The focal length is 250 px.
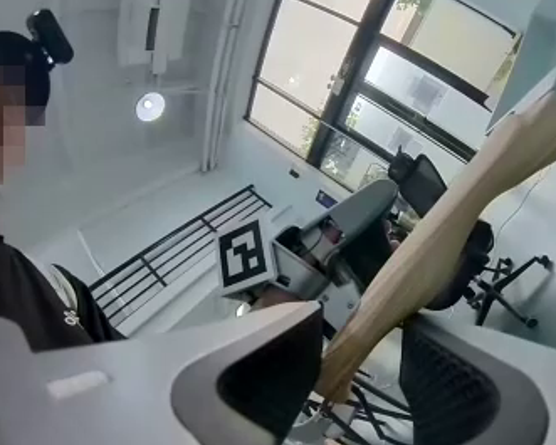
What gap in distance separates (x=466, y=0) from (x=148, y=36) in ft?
12.892

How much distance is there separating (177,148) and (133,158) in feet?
3.136

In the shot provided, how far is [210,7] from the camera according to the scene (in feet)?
11.918

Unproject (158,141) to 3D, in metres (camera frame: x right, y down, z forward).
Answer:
(-2.520, -1.566, 5.194)

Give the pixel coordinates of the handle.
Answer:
(459, 220)

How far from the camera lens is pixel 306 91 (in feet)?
12.896

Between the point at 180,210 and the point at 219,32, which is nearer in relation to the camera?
the point at 219,32

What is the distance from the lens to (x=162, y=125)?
16.334 feet

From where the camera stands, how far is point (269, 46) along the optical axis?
394.9 cm

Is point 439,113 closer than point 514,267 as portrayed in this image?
No

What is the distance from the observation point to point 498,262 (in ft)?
4.176

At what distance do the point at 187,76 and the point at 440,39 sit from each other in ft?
14.657

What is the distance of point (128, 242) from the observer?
13.830ft

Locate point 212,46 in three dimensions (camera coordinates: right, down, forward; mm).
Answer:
(-1331, -2991, 3993)

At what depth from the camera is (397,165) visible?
1384 mm

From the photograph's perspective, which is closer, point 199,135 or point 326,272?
point 326,272

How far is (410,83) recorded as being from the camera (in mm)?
2776

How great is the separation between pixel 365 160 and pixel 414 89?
1371 millimetres
